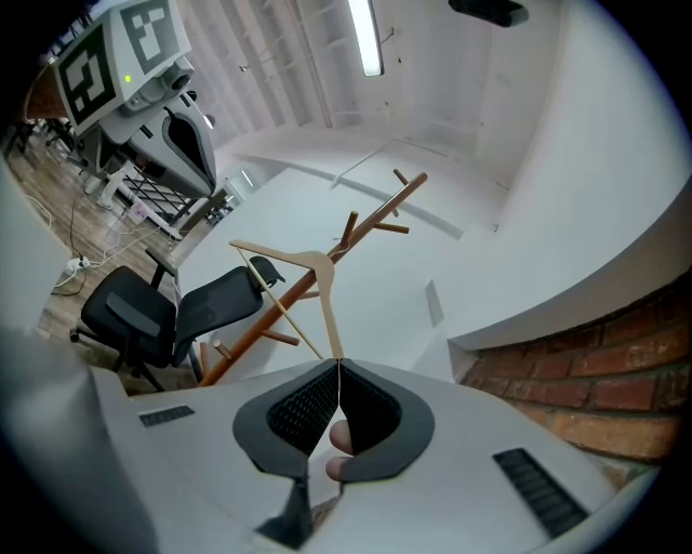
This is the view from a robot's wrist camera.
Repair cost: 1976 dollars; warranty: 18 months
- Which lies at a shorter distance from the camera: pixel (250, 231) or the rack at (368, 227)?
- The rack at (368, 227)
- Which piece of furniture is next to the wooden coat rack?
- Chair
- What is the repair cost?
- 1976 dollars
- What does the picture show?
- A gripper holds a wooden hanger in a white-walled room with a wooden coat rack and a black office chair.
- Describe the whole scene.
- A fisheye view, tilted to one side, looks out over a gripper with dark jaws pinching a wooden hanger. Behind it are a wooden coat rack with pegs, a black office chair and a white wall, with red brick at the lower right. Another gripper device with black-and-white square markers is at the upper left, and a ceiling light is on.
